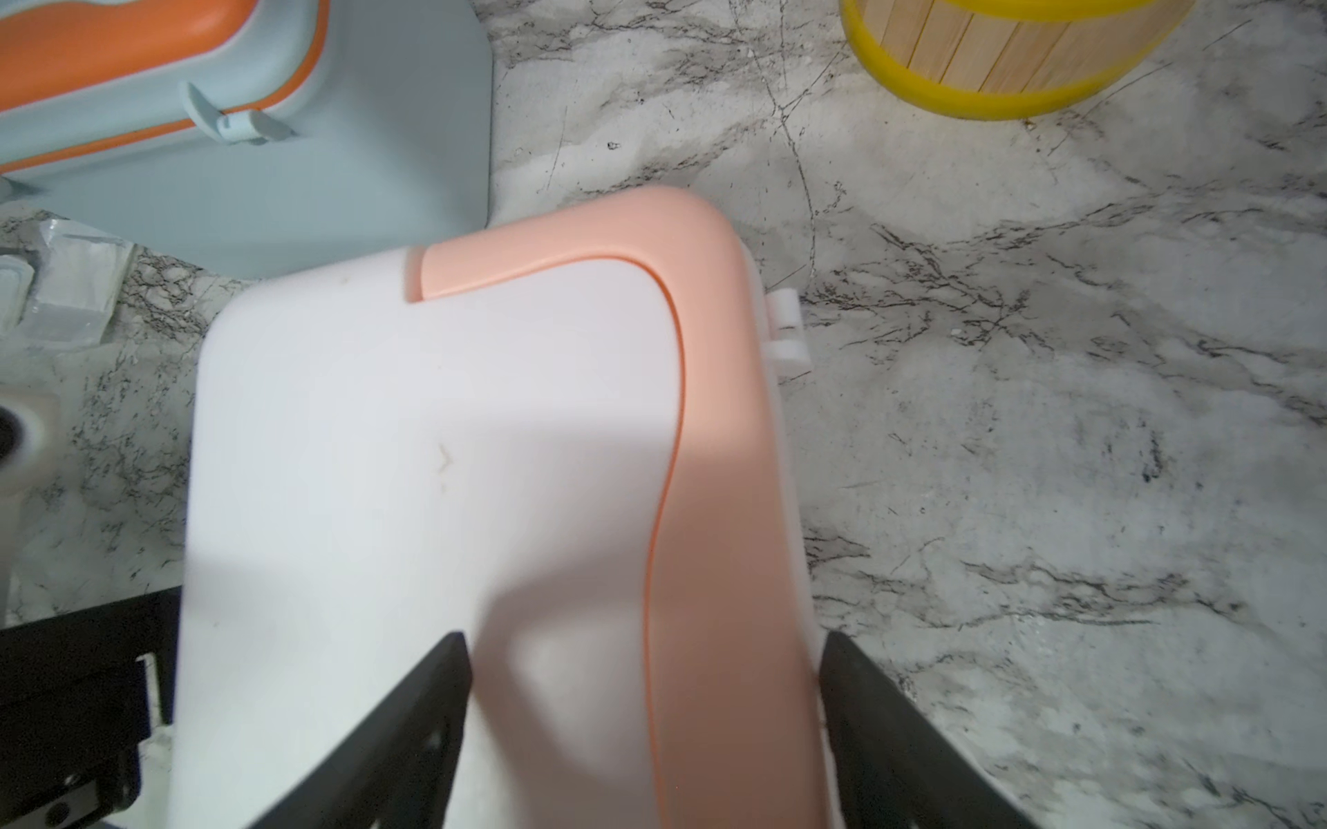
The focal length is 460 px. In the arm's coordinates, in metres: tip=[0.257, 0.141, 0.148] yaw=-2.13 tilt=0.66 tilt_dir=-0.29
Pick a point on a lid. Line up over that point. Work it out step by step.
Lid: pixel (99, 99)
Spot straight below the gripper: (706, 560)
Gap right in the image ~ -0.210 m
Gap up in the image ~ 0.164 m
Image right, in the arm's axes = (cos(yaw), sin(yaw)) = (cos(-2.13), sin(-2.13)) = (-0.531, -0.848)
Image up, in the arm's axes = (-sin(yaw), cos(yaw)) = (0.848, -0.531)
Move = gap right * image right + gap up * image up = -0.210 * (-0.531, -0.848) + 0.164 * (0.848, -0.531) = (0.251, 0.091) m
Goal = tip + move = (0.257, 0.141) + (0.251, 0.091) = (0.508, 0.232) m
Length of the move = sqrt(0.251**2 + 0.091**2) = 0.267 m
Lined up to begin with (within 0.02 m)? 0.267 >= 0.02, so no
